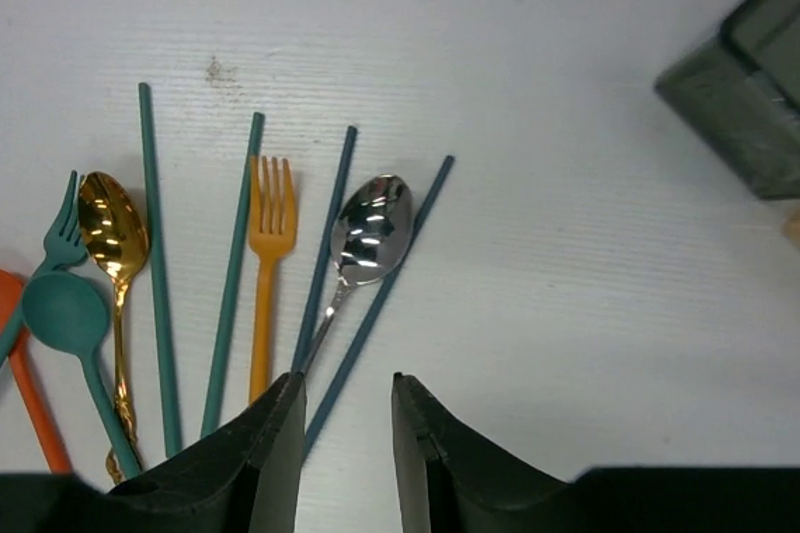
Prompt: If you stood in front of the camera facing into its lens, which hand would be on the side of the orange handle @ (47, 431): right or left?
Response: Right

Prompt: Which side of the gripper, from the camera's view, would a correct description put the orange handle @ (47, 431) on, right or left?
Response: Left

